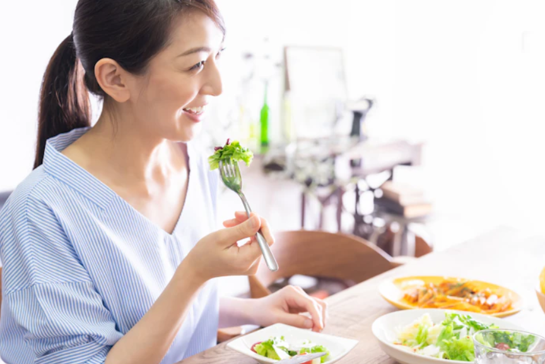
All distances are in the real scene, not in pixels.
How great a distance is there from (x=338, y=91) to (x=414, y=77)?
141cm

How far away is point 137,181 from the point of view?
1.32 metres

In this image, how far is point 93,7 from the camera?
3.72 ft

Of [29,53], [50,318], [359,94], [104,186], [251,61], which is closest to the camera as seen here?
[50,318]

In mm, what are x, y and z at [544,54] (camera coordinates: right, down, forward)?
(2192, -1029, 4746)

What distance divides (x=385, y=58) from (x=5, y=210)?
426cm

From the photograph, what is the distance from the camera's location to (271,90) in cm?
359

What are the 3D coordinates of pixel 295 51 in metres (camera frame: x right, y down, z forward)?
(0.14, -0.81, 3.70)

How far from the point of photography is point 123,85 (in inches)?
47.4

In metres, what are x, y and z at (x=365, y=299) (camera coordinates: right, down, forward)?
(0.22, 0.28, 1.38)

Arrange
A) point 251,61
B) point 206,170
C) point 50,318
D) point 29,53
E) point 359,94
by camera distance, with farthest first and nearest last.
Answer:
point 359,94 → point 251,61 → point 29,53 → point 206,170 → point 50,318

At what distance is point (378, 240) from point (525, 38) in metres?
2.26

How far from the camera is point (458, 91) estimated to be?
503cm

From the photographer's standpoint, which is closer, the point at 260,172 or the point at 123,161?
the point at 123,161

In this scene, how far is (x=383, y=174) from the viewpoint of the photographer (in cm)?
485

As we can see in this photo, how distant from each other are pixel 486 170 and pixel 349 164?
222cm

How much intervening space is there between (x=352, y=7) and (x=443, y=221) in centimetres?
214

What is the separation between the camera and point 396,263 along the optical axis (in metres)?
1.78

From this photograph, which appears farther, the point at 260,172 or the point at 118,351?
the point at 260,172

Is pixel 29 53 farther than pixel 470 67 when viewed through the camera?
No

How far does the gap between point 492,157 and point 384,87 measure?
1111 millimetres

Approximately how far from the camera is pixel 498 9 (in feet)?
15.6

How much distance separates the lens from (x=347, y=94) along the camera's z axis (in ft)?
13.5
